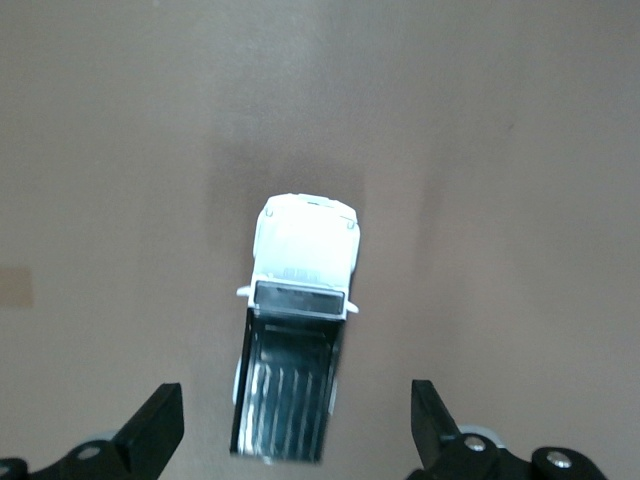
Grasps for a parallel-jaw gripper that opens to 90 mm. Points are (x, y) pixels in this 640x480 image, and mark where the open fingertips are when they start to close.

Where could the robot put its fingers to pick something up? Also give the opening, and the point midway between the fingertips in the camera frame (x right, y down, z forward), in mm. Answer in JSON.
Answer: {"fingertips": [[230, 307], [361, 318]], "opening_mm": 68, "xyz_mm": [-14, 35, 199]}

